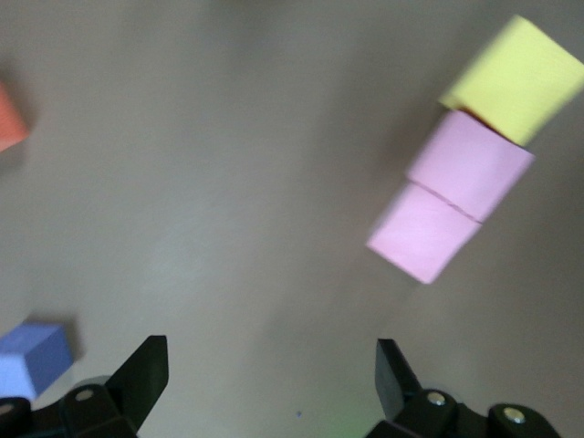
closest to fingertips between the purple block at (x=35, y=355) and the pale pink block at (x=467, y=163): The pale pink block
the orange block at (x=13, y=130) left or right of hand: Left
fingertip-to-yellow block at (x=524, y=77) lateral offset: Right: 0.165 m
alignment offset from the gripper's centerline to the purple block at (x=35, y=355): Left: 0.294 m, down: 0.114 m
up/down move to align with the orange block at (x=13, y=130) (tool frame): Up: 0.141 m
